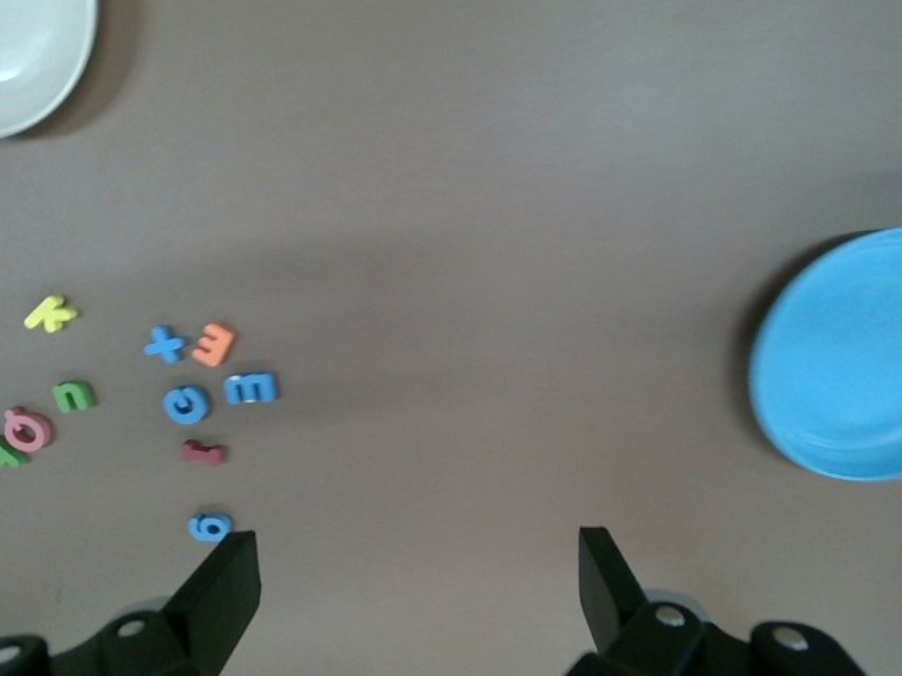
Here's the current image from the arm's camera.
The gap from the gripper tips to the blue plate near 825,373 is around 399 millimetres.
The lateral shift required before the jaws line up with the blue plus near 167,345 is 210 millimetres to the left.
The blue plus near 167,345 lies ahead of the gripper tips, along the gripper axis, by 264 millimetres.
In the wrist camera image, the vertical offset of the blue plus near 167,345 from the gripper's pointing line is 25 millimetres up.
